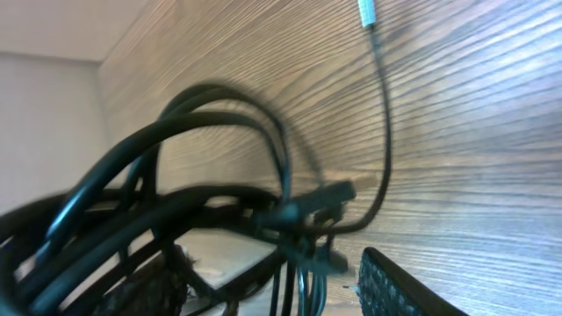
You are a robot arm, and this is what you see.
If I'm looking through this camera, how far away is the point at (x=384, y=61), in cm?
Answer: 27.2
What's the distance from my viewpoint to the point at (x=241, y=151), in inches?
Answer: 17.1
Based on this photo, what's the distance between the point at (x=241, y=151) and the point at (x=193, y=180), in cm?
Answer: 16.3
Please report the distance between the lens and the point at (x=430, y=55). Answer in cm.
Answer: 24.4
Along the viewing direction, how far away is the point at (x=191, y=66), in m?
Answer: 0.494
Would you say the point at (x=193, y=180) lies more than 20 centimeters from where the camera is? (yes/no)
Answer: Yes
